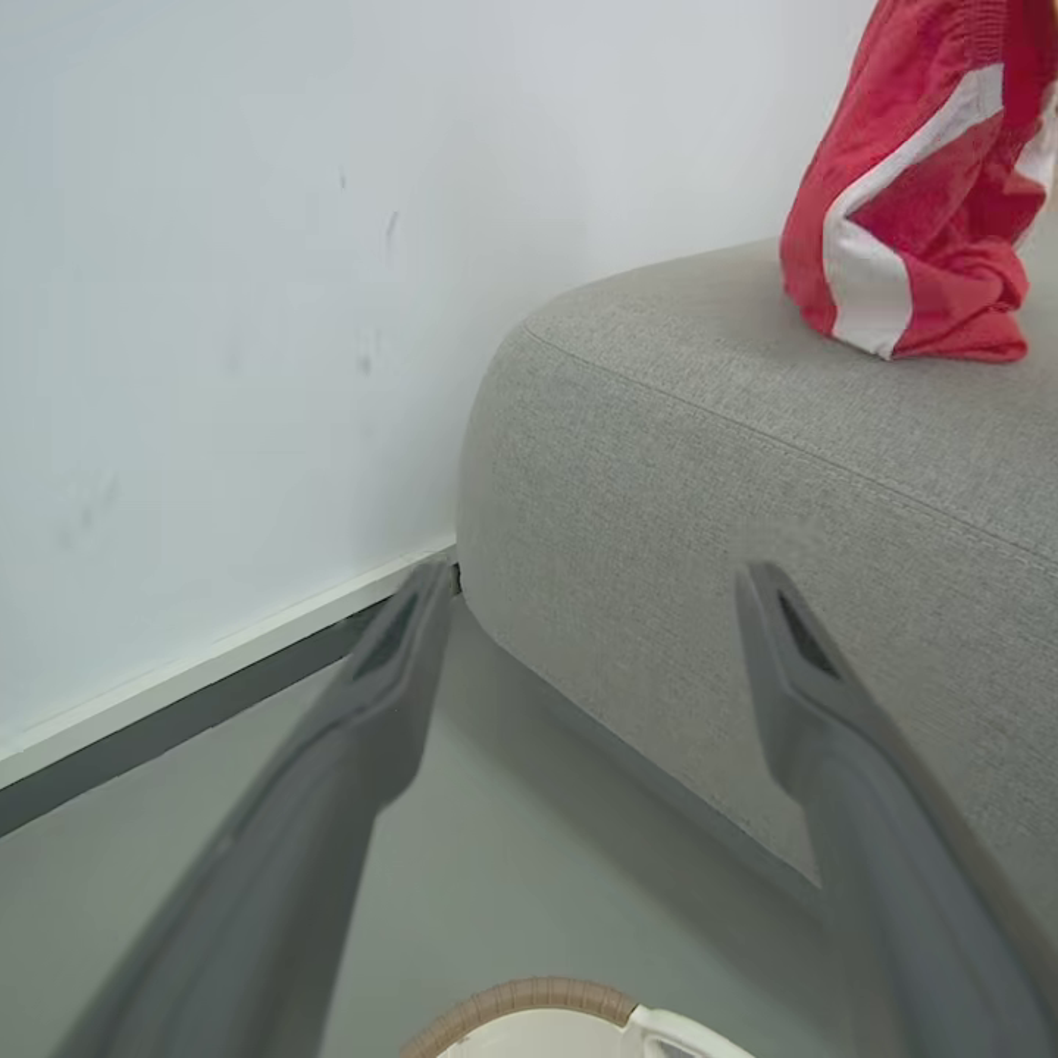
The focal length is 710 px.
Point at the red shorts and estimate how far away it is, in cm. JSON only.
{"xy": [926, 193], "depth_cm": 32.7}
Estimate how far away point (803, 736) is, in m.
0.087
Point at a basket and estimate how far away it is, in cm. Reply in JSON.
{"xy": [529, 998], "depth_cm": 28.9}
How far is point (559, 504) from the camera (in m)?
0.410
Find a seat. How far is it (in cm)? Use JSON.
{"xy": [969, 588], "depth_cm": 29.0}
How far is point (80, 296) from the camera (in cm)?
36.7
